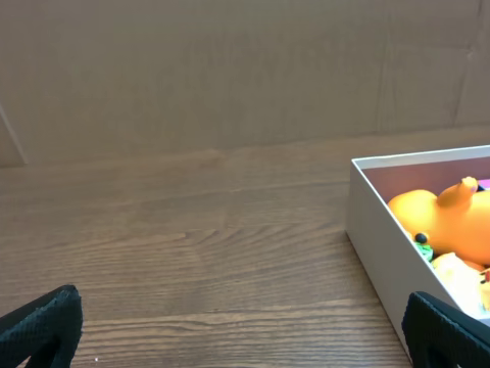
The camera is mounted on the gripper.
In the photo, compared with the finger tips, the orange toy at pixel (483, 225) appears higher.
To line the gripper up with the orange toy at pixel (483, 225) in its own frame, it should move 192 millimeters to the right and 73 millimeters down.
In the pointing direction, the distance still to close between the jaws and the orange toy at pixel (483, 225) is 153 millimeters.
